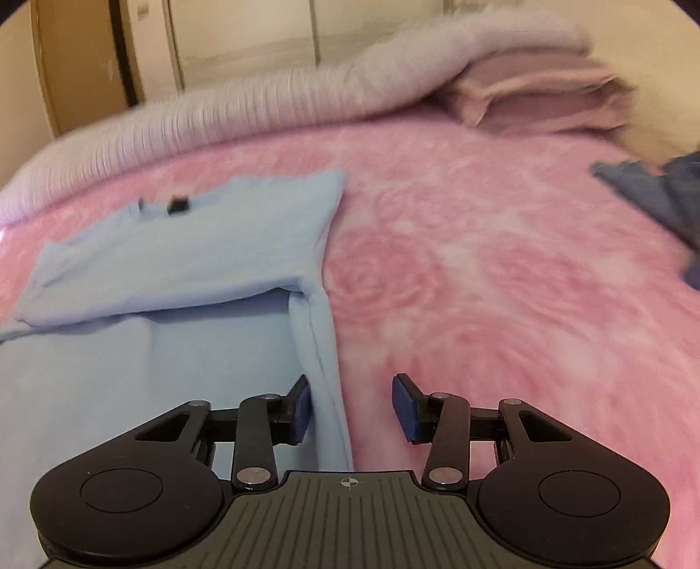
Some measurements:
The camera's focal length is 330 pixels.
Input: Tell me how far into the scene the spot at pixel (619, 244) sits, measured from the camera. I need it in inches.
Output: 9.6 in
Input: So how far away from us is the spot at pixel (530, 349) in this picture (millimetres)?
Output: 175 mm
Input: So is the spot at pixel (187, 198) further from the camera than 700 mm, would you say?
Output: nope
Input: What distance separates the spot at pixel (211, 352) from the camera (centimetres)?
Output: 19.3 cm
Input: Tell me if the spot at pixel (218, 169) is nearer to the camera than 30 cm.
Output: nope
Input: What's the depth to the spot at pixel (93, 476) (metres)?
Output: 0.046 m
